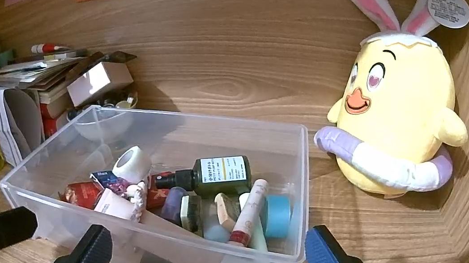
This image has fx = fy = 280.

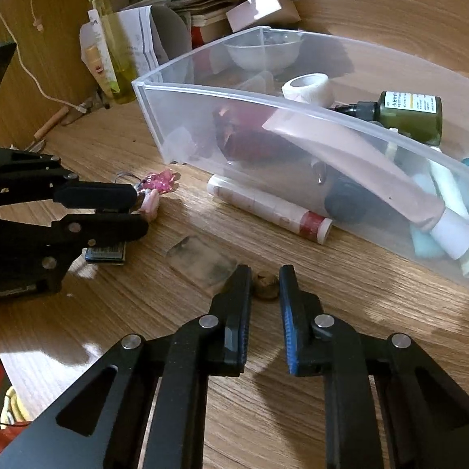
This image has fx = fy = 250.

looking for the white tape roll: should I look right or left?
right
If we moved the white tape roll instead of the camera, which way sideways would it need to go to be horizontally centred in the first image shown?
right
